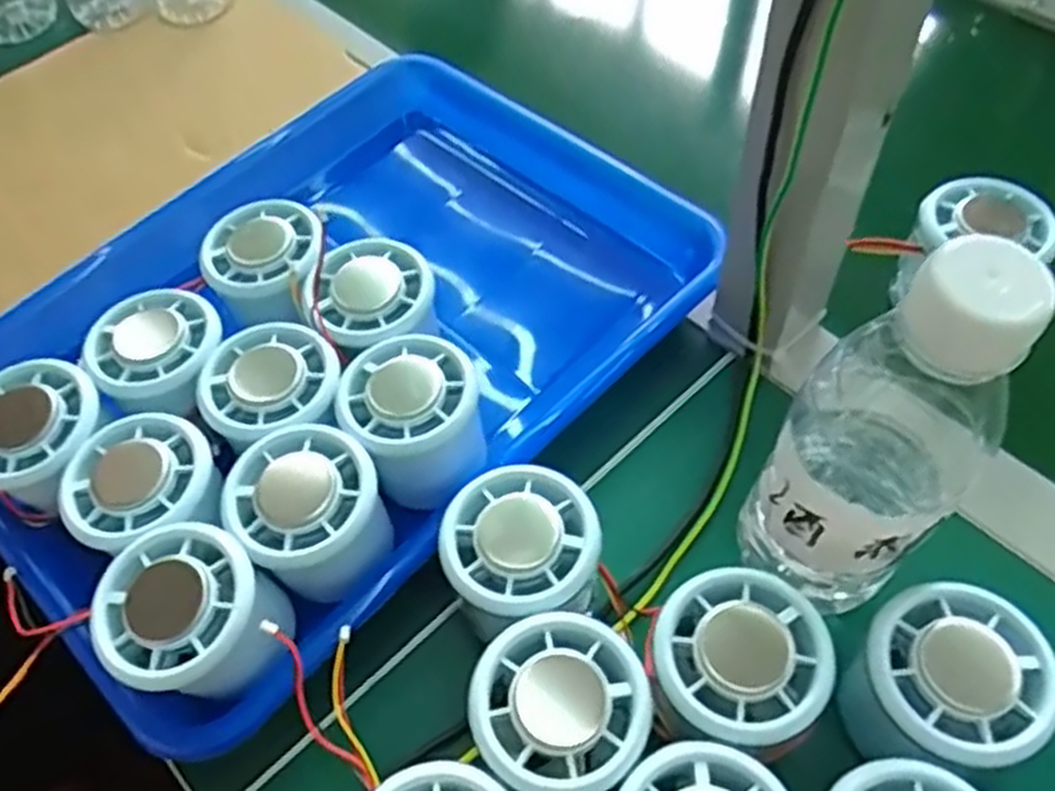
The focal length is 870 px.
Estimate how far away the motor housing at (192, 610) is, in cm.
31.6
